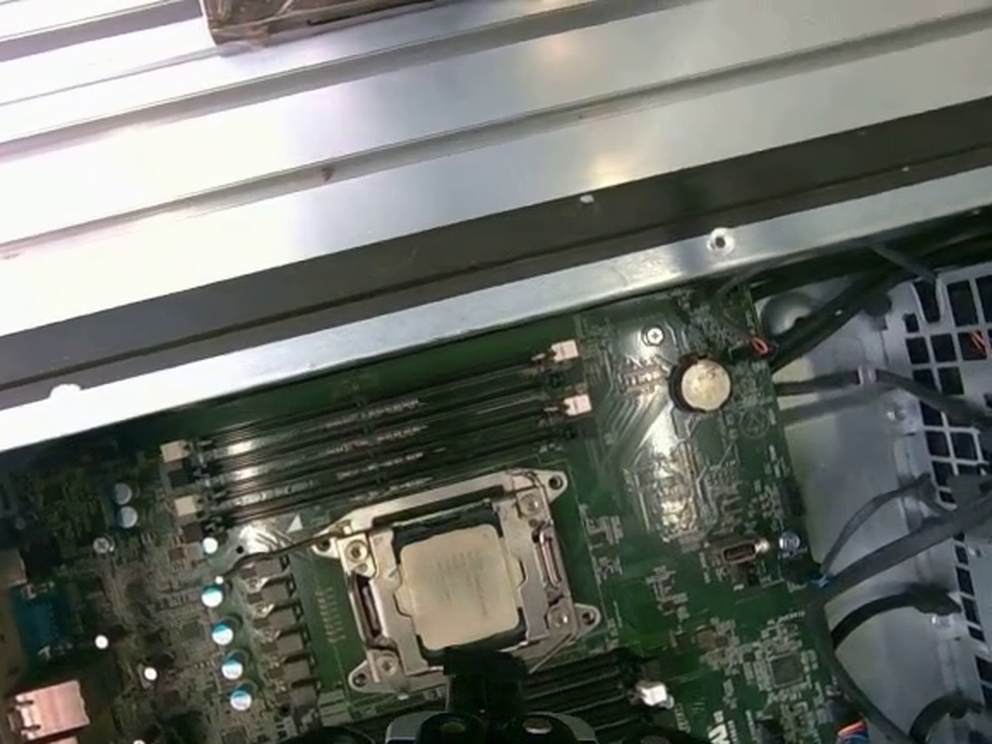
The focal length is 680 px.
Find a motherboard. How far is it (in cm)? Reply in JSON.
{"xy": [559, 492], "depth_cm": 27.2}
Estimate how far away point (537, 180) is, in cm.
29.7
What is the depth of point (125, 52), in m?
0.28
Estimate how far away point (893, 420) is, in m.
0.29
